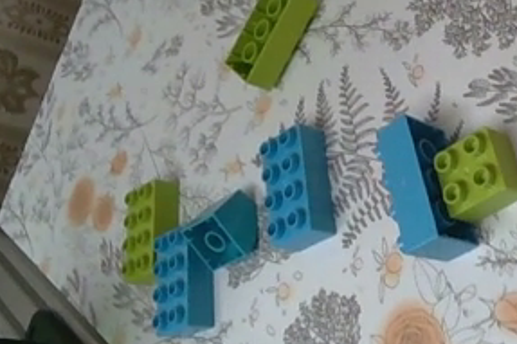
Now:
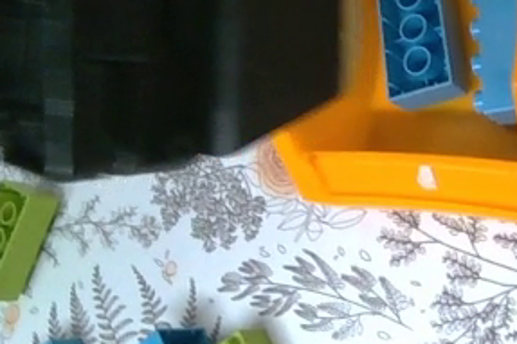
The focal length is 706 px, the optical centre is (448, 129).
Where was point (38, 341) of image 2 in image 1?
[284, 128]
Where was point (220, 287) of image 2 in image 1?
[466, 92]
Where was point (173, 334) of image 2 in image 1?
[418, 125]
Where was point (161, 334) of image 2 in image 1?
[408, 120]
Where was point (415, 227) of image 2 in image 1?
out of view
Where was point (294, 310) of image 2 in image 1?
out of view
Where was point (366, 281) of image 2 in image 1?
out of view
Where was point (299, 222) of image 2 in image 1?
out of view
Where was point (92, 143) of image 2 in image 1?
moved
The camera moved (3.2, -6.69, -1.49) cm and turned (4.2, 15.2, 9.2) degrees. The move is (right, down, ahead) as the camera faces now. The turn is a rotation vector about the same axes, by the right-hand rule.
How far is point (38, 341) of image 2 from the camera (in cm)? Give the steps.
In image 1: (284, 128)
Lens distortion: too large to triangulate
Depth: about 40.1 cm
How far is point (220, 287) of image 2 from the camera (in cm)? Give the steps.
In image 1: (466, 92)
Lens distortion: small
Without the rotation = (466, 92) rotated by (-4.2, -15.2, -9.2) degrees = (274, 156)
Disparity in y = 156 - 287 = -131 px
Pixels from centre = 156 - 129 = 27 px
Depth = (focal length * move down - pixels from centre * move ahead) / disparity = (706 * (-6.69) - 27 * (-1.49)) / (-131) = (-4723.14 - (-40.23)) / (-131) = -4682.91 / (-131) = 35.7 cm
